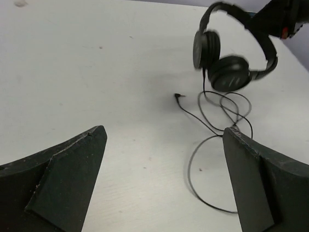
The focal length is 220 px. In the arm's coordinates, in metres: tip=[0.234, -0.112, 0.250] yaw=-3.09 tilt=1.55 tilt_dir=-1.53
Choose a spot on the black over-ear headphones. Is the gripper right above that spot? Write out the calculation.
Black over-ear headphones: pixel (232, 73)
Where the gripper would land: (115, 209)
Offset right in the picture ≈ 0.128 m
Offset up in the picture ≈ 0.169 m
Picture right, in the arm's axes = (cos(yaw), sin(yaw)) = (cos(-3.09), sin(-3.09)) = (-0.999, -0.052)
Picture up, in the arm's axes = (-sin(yaw), cos(yaw)) = (0.052, -0.999)
Move = offset right * picture right + offset up * picture up = 0.128 * (-0.999, -0.052) + 0.169 * (0.052, -0.999) = (-0.119, -0.175) m
New position = tip + move = (0.234, -0.112) + (-0.119, -0.175) = (0.115, -0.287) m
Length of the move = sqrt((-0.119)^2 + (-0.175)^2) = 0.212 m
Lined up (within 0.02 m)? 0.212 >= 0.02, so no
